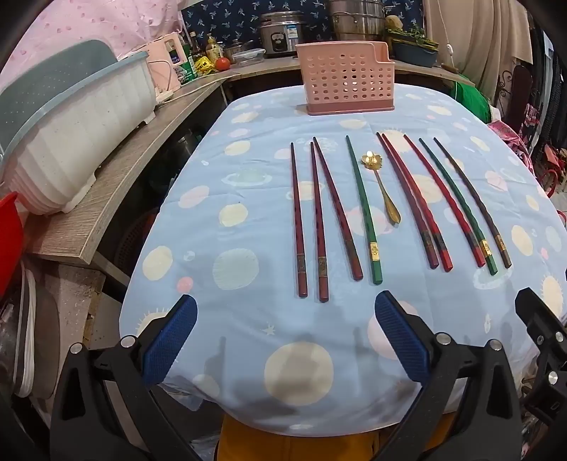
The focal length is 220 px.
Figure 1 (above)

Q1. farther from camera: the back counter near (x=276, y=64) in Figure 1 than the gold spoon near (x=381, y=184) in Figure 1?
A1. yes

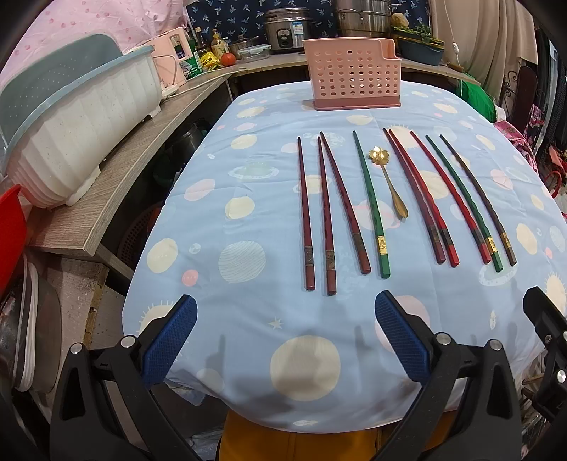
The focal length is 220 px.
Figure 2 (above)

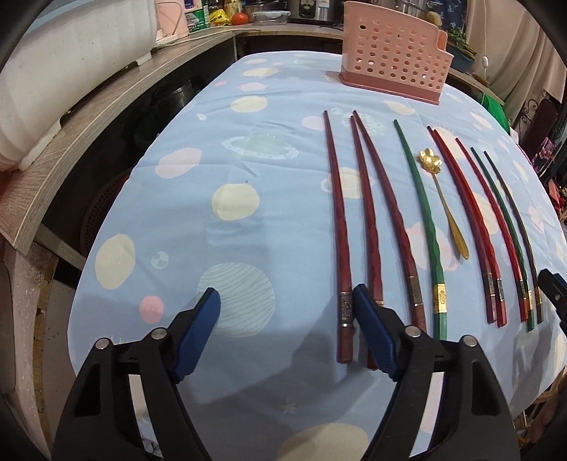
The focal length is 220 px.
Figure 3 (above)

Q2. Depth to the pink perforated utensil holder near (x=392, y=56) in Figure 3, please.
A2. about 21.6 centimeters

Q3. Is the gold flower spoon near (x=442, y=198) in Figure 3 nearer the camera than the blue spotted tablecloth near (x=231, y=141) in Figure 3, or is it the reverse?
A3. the gold flower spoon

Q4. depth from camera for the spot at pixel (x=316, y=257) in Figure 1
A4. about 19.7 centimeters

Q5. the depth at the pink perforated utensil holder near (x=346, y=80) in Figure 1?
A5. about 32.0 centimeters

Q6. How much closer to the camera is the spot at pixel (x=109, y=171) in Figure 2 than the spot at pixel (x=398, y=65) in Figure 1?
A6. 32.0 centimeters

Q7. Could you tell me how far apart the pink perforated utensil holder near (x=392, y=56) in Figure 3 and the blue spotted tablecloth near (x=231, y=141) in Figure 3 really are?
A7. about 27.3 centimeters

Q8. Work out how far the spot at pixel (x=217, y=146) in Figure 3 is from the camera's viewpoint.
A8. about 19.1 centimeters

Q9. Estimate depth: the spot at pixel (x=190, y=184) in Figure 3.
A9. about 16.6 centimeters

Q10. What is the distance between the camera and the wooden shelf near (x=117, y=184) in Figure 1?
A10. about 23.7 centimeters

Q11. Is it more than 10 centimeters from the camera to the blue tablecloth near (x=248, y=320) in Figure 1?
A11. yes

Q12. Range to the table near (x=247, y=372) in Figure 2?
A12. about 14.1 centimeters

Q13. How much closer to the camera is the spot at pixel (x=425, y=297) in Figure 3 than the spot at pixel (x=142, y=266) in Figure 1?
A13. 11.1 centimeters

